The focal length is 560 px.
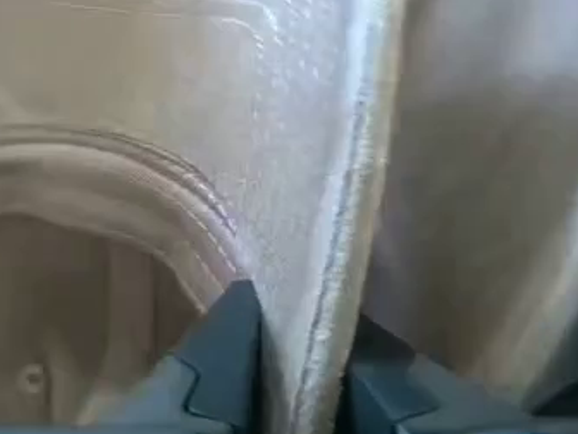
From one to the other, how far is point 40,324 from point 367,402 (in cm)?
10.6

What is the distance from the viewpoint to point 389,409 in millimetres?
64

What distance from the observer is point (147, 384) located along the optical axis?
0.210ft

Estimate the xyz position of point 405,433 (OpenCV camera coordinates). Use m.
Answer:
(0.012, 0.023, 0.060)

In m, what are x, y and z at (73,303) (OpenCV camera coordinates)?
(-0.057, 0.023, 0.143)

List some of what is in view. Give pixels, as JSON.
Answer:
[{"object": "tan cloth cap", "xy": [66, 167]}]

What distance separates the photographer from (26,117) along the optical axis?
136 mm

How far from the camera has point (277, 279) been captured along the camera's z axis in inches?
3.58

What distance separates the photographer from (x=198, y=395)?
0.204ft

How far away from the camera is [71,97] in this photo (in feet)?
0.445

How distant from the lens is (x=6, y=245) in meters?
0.143

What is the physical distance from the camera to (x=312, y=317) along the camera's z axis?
0.259ft
